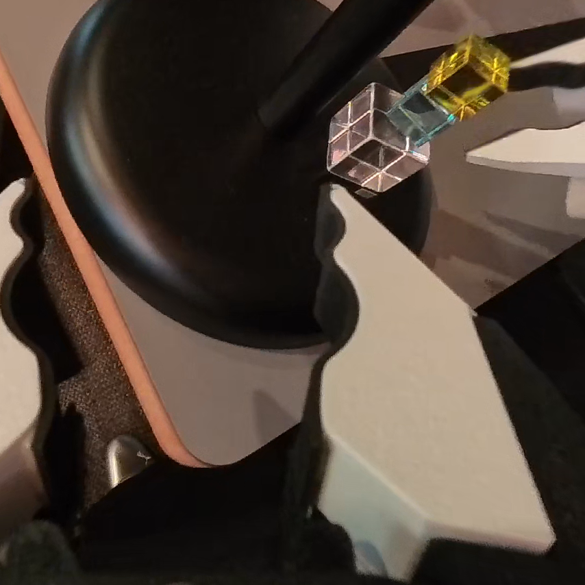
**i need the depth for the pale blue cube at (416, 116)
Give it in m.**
around 0.287 metres

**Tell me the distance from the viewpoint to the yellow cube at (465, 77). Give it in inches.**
around 10.1 inches

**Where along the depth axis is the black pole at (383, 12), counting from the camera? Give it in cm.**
around 22.7 centimetres

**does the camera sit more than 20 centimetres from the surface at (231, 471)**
yes

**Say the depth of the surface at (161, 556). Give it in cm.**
around 61.9 centimetres

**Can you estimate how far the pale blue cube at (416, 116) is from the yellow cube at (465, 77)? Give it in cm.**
around 3.4 centimetres

